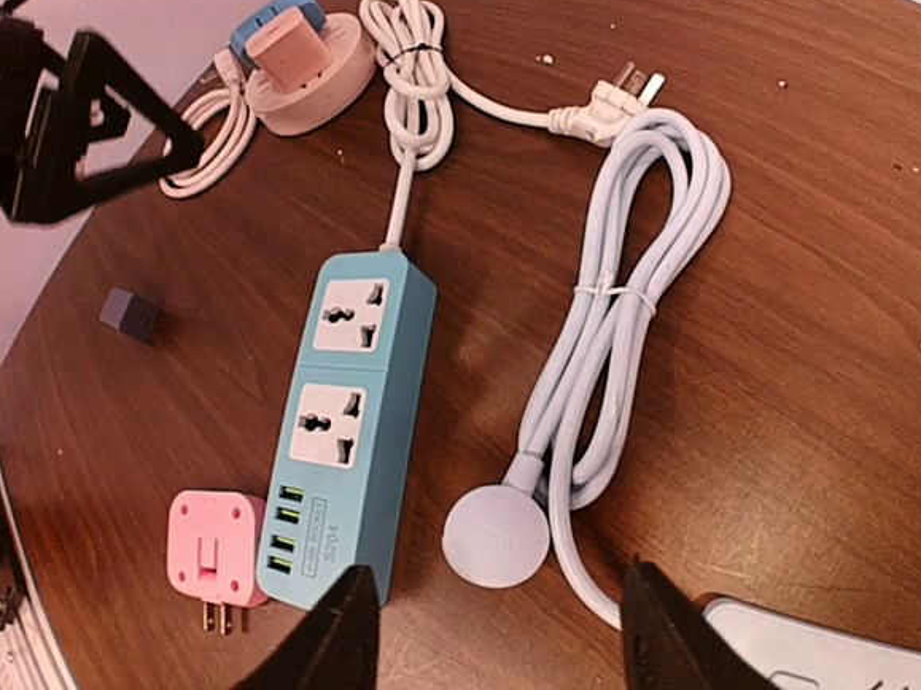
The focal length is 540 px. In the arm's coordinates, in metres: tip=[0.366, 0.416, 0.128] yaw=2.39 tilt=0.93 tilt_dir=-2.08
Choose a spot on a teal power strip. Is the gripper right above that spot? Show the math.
Teal power strip: pixel (336, 490)
Going straight down, the gripper lands at: (582, 577)
Gap right in the picture ~ -0.094 m
Gap up in the picture ~ 0.033 m
Picture right, in the arm's axes = (cos(yaw), sin(yaw)) = (cos(2.39), sin(2.39)) = (-0.731, 0.683)
Picture up, in the arm's axes = (-sin(yaw), cos(yaw)) = (-0.683, -0.731)
Move = gap right * picture right + gap up * picture up = -0.094 * (-0.731, 0.683) + 0.033 * (-0.683, -0.731) = (0.046, -0.088) m
New position = tip + move = (0.366, 0.416) + (0.046, -0.088) = (0.412, 0.328) m
Distance to move = sqrt(0.046**2 + (-0.088)**2) = 0.099 m
Lined up (within 0.02 m)? 0.099 >= 0.02, so no
